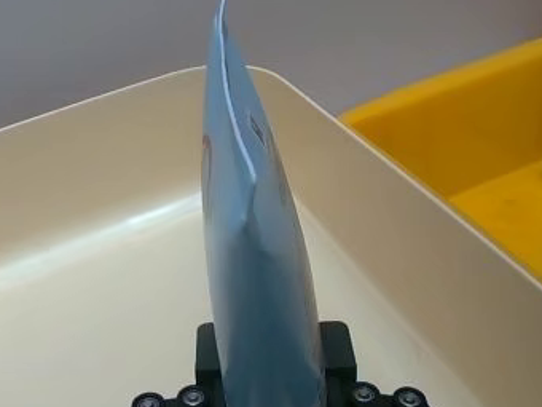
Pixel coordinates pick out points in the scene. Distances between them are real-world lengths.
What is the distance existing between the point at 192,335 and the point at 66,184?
0.120 metres

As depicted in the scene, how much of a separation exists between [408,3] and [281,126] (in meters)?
0.145

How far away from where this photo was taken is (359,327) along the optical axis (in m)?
0.285

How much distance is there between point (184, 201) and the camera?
1.241 ft

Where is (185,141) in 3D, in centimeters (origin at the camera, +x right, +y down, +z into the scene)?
(-5.0, -3.6, 36.9)

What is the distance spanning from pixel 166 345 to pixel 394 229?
12.2cm

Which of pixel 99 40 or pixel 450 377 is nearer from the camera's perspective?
pixel 450 377

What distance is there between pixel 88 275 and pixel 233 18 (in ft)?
0.567

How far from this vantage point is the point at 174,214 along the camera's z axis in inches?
14.75

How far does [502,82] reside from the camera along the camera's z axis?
1.056 feet

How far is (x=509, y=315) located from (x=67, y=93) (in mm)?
267

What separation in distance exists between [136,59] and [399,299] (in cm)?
20.4

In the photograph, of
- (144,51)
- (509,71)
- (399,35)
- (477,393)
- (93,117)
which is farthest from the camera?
(399,35)

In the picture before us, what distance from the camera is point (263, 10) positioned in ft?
1.256

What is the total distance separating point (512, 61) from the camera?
32.2 cm

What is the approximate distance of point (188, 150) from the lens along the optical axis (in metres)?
0.372

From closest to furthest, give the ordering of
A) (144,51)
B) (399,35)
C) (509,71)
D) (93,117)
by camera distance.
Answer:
1. (509,71)
2. (93,117)
3. (144,51)
4. (399,35)

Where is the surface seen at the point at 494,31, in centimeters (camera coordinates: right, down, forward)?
(16.2, -12.4, 46.1)

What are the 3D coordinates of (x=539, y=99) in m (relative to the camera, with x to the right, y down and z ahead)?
(0.142, -0.055, 0.337)

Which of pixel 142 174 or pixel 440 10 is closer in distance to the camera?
pixel 142 174

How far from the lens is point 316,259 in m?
0.326

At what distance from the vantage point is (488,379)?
23.1cm
